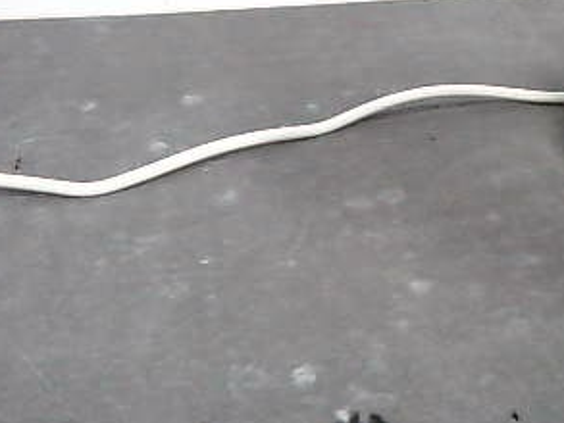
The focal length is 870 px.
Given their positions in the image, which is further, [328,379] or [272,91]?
[272,91]

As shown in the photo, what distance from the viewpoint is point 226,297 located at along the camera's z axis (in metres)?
0.376

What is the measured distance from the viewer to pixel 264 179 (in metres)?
0.470

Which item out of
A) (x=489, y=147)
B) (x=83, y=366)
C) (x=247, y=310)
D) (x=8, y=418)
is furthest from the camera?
(x=489, y=147)

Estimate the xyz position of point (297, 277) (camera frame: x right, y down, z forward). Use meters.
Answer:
(0.007, 0.029, 0.384)

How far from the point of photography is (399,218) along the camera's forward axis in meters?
0.424

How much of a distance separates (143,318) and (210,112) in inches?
8.56

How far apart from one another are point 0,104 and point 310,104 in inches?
7.83

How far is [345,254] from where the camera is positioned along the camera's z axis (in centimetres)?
39.9

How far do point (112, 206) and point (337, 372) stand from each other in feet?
0.586

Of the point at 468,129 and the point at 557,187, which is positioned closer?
the point at 557,187

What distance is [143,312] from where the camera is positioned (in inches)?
14.60

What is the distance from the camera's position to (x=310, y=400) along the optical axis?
313 mm

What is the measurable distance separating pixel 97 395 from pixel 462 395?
5.29 inches

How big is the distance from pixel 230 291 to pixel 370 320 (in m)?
0.065

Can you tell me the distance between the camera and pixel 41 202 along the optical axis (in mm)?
464

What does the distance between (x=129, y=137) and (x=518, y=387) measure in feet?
0.990

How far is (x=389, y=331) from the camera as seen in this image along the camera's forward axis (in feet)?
1.131

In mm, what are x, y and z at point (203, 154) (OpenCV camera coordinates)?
(-43, -31, 495)

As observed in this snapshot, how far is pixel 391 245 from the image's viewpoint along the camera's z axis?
0.403 meters

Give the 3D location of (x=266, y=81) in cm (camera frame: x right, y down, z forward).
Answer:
(-1.0, -8.7, 59.8)

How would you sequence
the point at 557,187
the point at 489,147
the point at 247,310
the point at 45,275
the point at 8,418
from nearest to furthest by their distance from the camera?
the point at 8,418
the point at 247,310
the point at 45,275
the point at 557,187
the point at 489,147

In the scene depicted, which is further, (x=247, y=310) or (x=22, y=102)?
(x=22, y=102)
